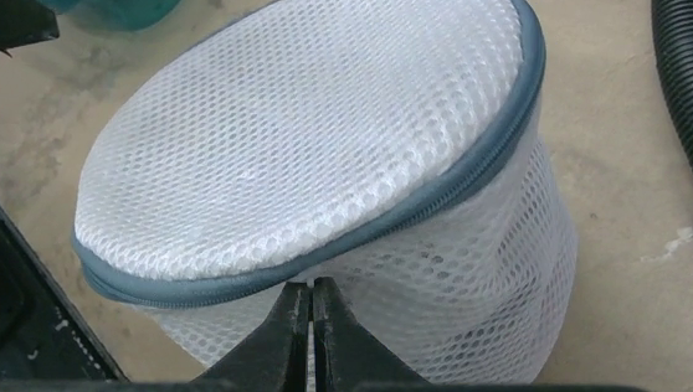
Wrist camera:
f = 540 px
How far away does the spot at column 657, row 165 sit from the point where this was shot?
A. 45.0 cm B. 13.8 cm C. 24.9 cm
C

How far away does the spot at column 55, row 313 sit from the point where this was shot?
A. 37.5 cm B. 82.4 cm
A

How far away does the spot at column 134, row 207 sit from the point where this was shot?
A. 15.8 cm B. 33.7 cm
A

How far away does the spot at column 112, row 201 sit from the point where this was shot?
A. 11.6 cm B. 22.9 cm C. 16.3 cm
C

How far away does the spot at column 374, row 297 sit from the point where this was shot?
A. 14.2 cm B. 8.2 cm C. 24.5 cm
A

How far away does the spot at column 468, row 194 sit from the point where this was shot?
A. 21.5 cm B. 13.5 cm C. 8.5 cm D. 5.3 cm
B

